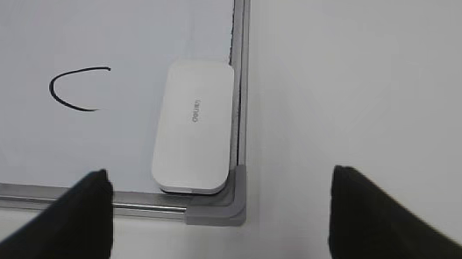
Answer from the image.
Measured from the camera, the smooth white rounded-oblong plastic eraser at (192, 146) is 35.7cm away.
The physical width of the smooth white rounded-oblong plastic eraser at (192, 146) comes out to 6.3cm.
